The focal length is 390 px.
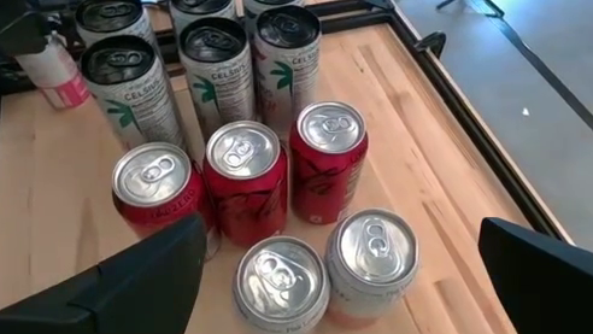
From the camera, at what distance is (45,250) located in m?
0.528

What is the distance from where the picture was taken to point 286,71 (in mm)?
332

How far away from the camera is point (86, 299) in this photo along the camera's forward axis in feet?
0.209

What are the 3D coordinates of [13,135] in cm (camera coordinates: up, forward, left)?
(4.9, 62.7, 44.0)

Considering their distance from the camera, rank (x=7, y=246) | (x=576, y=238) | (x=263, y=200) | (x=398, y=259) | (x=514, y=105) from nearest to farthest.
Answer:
(x=398, y=259) < (x=263, y=200) < (x=7, y=246) < (x=576, y=238) < (x=514, y=105)

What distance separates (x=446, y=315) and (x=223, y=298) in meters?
0.299

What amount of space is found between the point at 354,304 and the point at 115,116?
229 millimetres

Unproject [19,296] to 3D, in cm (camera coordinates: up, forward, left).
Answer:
(-15.8, 49.5, 33.9)

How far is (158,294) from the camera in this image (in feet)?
0.266

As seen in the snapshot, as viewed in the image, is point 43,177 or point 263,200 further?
point 43,177

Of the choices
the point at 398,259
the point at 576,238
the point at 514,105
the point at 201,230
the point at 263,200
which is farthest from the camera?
the point at 514,105

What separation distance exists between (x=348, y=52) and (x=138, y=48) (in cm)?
51.7

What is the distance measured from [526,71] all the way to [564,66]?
23.9 centimetres

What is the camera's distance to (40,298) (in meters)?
0.065

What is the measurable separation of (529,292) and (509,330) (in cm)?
48.5

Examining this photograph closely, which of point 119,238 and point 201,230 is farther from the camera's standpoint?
point 119,238

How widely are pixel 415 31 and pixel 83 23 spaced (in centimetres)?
63.3

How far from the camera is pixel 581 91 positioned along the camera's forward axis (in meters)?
1.937

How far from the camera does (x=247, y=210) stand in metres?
0.308

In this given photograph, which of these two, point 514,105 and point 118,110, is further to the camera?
point 514,105

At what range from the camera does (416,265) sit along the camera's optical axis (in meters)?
0.250

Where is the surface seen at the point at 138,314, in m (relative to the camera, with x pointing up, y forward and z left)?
(-0.027, 0.074, 0.029)

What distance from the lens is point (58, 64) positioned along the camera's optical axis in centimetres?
58.8
